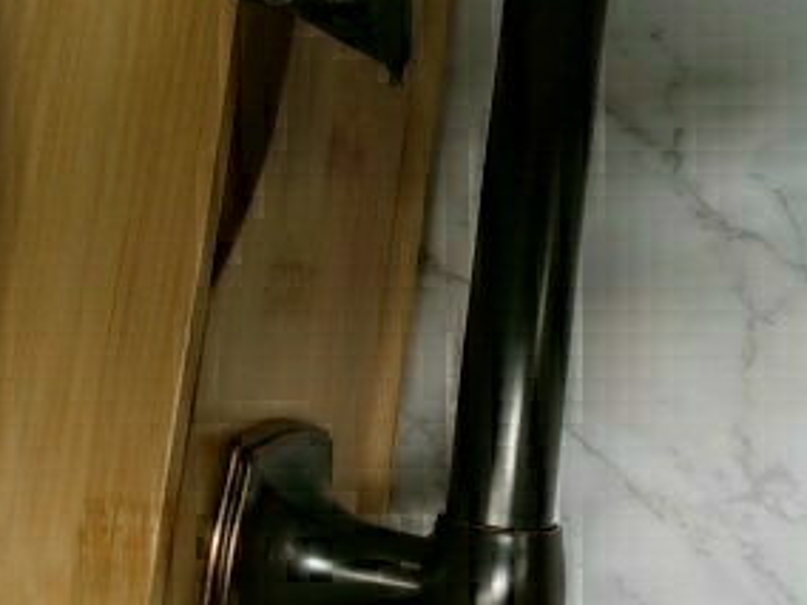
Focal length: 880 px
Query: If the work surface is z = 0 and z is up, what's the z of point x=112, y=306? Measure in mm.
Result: Its height is 134 mm.
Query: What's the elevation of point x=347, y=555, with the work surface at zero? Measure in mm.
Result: It's 97 mm up.
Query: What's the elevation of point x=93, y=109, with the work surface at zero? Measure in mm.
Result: It's 134 mm up.
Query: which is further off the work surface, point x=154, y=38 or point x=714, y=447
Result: It's point x=154, y=38.
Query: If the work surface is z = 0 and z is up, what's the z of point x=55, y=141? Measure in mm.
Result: It's 134 mm up.
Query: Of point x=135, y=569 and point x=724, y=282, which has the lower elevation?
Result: Point x=724, y=282 is lower.
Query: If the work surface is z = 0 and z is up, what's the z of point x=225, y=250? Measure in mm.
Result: Its height is 122 mm.
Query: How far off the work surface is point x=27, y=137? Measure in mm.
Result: It's 134 mm up.
